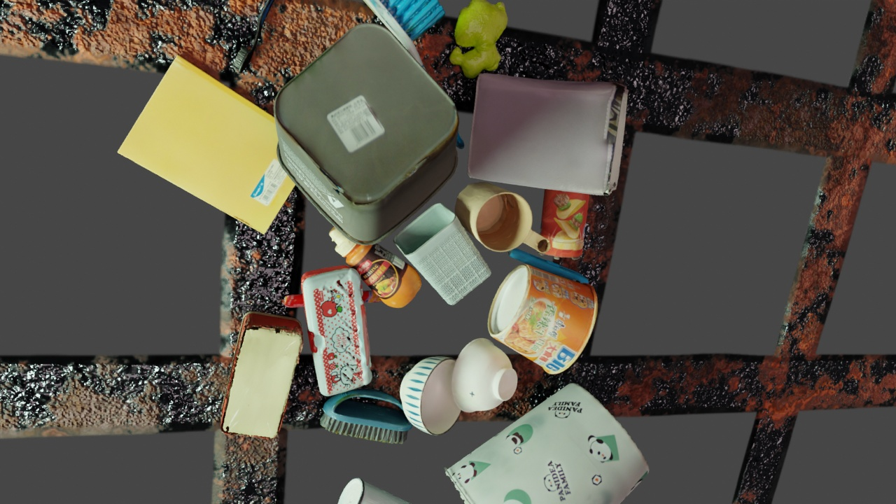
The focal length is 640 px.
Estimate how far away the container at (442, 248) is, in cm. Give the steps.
Edge pixels: (416, 217), (474, 288)
Real size: about 13.3 cm
Apparent size = sqrt((474 - 416)^2 + (288 - 217)^2) = 92 px
Depth = focal length * real size / apparent size = 640 * 13.3 / 92 = 92.5 cm
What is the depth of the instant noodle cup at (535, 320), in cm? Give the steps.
Edge pixels: (491, 302), (590, 336)
Real size: about 15.8 cm
Apparent size = sqrt((590 - 491)^2 + (336 - 302)^2) = 105 px
Depth = focal length * real size / apparent size = 640 * 15.8 / 105 = 96.3 cm
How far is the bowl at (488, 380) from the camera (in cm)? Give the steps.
Edge pixels: (484, 338), (484, 411)
Real size: about 11.3 cm
Apparent size = 411 - 338 = 73 px
Depth = focal length * real size / apparent size = 640 * 11.3 / 73 = 99.1 cm
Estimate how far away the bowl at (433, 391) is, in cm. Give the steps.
Edge pixels: (431, 356), (432, 435)
Real size: about 12.0 cm
Apparent size = sqrt((432 - 431)^2 + (435 - 356)^2) = 79 px
Depth = focal length * real size / apparent size = 640 * 12.0 / 79 = 97.2 cm
